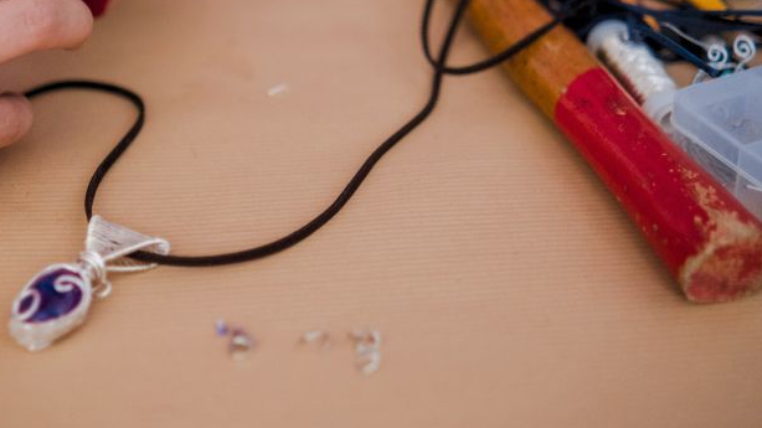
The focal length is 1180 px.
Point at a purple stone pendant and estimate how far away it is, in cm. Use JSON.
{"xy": [77, 283], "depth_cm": 35.0}
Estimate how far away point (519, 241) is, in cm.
36.9
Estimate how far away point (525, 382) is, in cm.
32.9
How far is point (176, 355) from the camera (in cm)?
33.9
